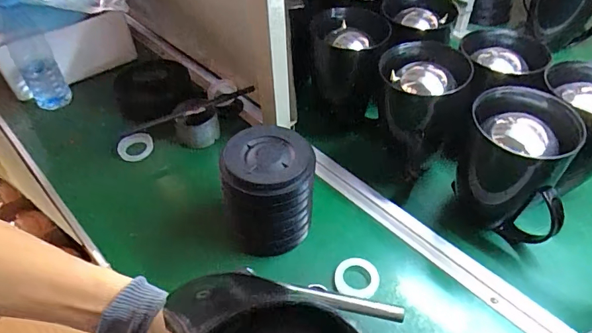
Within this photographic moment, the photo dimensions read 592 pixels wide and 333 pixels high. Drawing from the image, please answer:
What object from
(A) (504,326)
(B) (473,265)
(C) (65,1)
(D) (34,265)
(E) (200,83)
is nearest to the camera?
(D) (34,265)

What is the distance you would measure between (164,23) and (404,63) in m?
0.540

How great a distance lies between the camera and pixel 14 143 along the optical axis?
2.538 ft

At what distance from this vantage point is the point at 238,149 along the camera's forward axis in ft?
1.840

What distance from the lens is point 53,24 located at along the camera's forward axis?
0.774 meters

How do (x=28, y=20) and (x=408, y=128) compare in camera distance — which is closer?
(x=408, y=128)

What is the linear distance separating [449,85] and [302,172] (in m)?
0.254

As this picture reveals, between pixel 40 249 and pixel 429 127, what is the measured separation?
52.8cm

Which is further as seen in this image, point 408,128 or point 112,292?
point 408,128

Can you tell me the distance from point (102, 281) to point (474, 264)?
0.463 meters

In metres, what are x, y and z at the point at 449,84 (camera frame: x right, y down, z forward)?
(0.220, -0.117, 0.599)

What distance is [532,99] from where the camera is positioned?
558mm

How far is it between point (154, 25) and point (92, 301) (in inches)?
28.85

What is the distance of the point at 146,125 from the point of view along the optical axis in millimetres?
755

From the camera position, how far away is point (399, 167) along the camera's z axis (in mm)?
730

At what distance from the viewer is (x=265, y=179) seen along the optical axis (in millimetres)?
520

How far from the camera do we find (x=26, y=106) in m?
0.867

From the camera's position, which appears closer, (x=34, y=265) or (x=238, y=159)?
(x=34, y=265)

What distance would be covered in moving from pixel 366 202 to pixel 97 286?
1.337ft

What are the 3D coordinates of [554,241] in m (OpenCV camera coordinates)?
(0.361, 0.104, 0.584)

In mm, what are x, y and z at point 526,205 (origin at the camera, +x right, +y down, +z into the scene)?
(311, 53, 566)

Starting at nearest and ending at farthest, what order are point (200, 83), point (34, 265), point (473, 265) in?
point (34, 265)
point (473, 265)
point (200, 83)

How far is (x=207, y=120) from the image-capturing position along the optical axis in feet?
2.424
